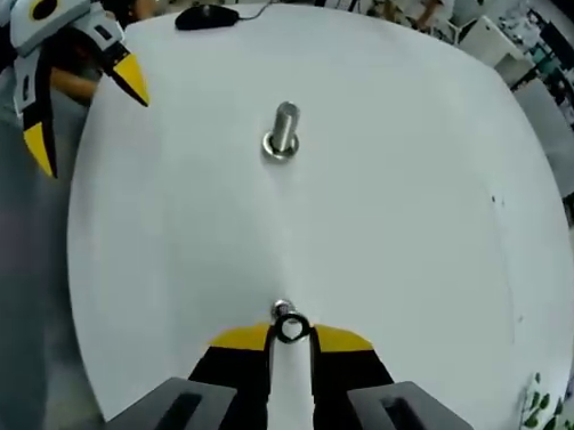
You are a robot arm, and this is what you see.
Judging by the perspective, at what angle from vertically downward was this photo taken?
Roughly 20°.
